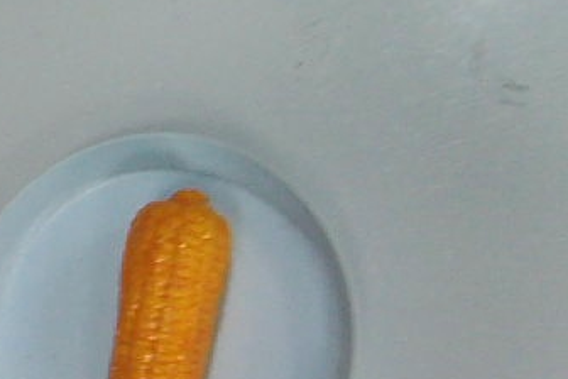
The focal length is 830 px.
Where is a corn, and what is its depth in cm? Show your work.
Location: (178, 249)
Edge pixels: (113, 349), (209, 362)
Apparent size = sqrt((209 - 113)^2 + (362 - 349)^2) = 97 px
Real size: about 4.0 cm
Distance from the camera = focal length * real size / apparent size = 830 * 4.0 / 97 = 34.2 cm
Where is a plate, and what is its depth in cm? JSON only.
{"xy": [34, 312], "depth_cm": 39.4}
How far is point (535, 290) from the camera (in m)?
0.34
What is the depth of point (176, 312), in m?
0.34
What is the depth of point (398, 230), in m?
0.36
